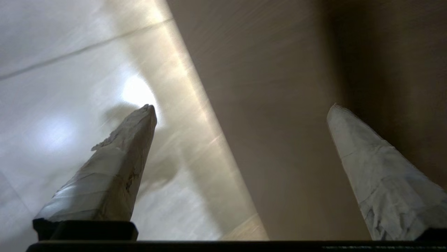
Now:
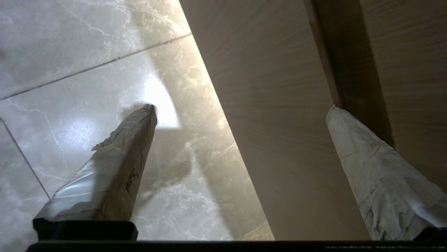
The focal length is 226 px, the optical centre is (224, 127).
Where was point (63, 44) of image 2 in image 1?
[27, 30]
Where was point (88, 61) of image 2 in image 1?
[57, 49]
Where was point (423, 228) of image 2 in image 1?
on the gripper
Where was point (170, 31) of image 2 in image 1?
[149, 16]
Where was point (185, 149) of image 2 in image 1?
[169, 142]
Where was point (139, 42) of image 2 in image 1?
[114, 28]
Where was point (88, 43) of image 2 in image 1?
[57, 29]
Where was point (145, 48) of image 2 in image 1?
[122, 34]
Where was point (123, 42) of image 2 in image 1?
[96, 28]
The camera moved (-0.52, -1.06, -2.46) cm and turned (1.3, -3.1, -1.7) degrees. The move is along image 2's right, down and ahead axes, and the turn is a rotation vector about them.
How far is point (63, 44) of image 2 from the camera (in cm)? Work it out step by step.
Same point in image 1: (27, 30)
Lens distortion: small
Without the rotation = (27, 30) rotated by (-1.3, 3.1, 1.7) degrees = (52, 35)
Shift in x = 52 - 63 = -11 px
Pixels from centre = 52 - 224 = -172 px
Depth = (focal length * move right - pixels from centre * move ahead) / shift = (226 * (-0.52) - (-172) * (-2.46)) / (-11) = (-117.52 - 423.12) / (-11) = -540.64 / (-11) = 49.1 cm
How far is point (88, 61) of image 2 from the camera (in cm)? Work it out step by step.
Same point in image 1: (57, 49)
Lens distortion: small
Without the rotation = (57, 49) rotated by (-1.3, 3.1, 1.7) degrees = (79, 53)
Shift in x = 79 - 88 = -9 px, too small to triangulate
Estimated depth ≈ 51.8 cm
